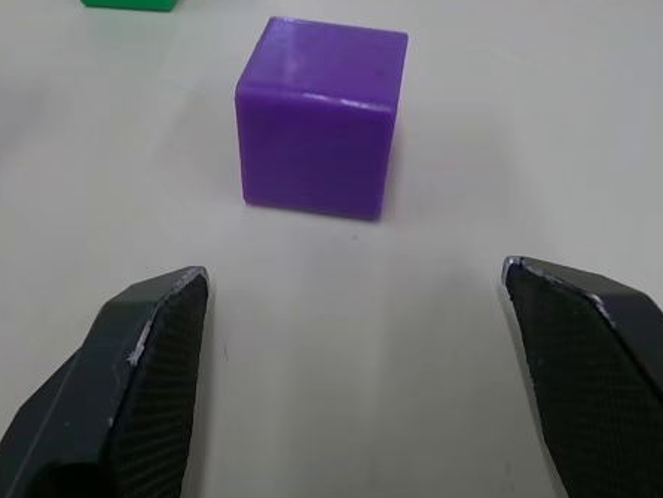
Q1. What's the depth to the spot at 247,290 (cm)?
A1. around 10.6 cm

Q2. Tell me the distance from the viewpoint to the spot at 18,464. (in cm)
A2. around 5.9 cm

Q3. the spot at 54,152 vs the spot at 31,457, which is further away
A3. the spot at 54,152

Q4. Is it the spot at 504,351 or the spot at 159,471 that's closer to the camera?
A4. the spot at 159,471

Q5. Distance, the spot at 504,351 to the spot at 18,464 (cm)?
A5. around 7.3 cm

